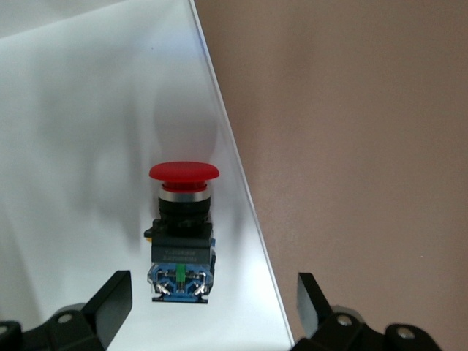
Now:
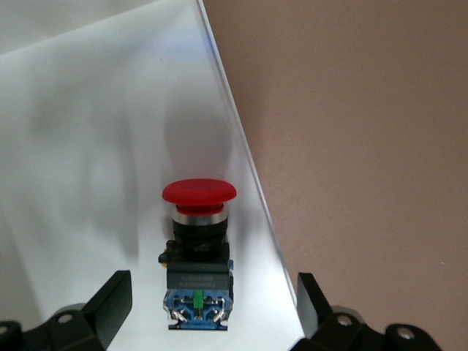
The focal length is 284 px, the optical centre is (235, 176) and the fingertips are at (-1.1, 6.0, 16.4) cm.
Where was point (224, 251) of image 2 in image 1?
[207, 229]
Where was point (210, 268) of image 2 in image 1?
[193, 243]
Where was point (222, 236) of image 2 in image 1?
[205, 214]
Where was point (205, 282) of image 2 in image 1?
[187, 256]
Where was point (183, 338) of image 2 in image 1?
[166, 312]
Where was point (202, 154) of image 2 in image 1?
[188, 139]
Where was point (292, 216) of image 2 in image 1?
[279, 208]
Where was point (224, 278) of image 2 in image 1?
[205, 253]
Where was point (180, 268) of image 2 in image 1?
[164, 242]
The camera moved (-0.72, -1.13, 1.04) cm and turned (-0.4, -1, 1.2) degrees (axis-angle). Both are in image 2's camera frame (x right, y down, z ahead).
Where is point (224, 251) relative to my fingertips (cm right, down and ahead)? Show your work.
In image 1: (207, 229)
Lens distortion: small
Corrected for the turn = (207, 229) rotated by (0.4, 1, -1.2) degrees = (213, 227)
Disparity in y = 227 - 251 = -24 px
Pixels from centre = 227 - 176 = 51 px
Depth = (focal length * move down - pixels from centre * move ahead) / disparity = (284 * (-1.13) - 51 * 1.04) / (-24) = (-320.92 - 53.04) / (-24) = -373.96 / (-24) = 15.6 cm
Right of the camera = (x - centre x) * depth / focal length = (224 - 235) * 15.6 / 284 = -0.6 cm
Down from the camera = (y - centre y) * depth / focal length = (251 - 176) * 15.6 / 284 = 4.1 cm
From the fingertips = (right, down, depth) - fingertips = (-0.6, 4.1, 15.6) - (-1.1, 6.0, 16.4) = (0.5, -1.9, -0.8) cm
Between the fingers? no
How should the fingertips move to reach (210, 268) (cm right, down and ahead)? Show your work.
In image 1: (193, 243)
Lens distortion: small
Corrected for the turn = (193, 243) rotated by (0.4, 1, -1.2) degrees = (200, 242)
Disparity in y = 242 - 268 = -26 px
Pixels from centre = 242 - 176 = 66 px
Depth = (focal length * move down - pixels from centre * move ahead) / disparity = (284 * (-1.13) - 66 * 1.04) / (-26) = (-320.92 - 68.64) / (-26) = -389.56 / (-26) = 15.0 cm
Right of the camera = (x - centre x) * depth / focal length = (210 - 235) * 15.0 / 284 = -1.3 cm
Down from the camera = (y - centre y) * depth / focal length = (268 - 176) * 15.0 / 284 = 4.9 cm
From the fingertips = (right, down, depth) - fingertips = (-1.3, 4.9, 15.0) - (-1.1, 6.0, 16.4) = (-0.2, -1.1, -1.4) cm
Between the fingers? maybe
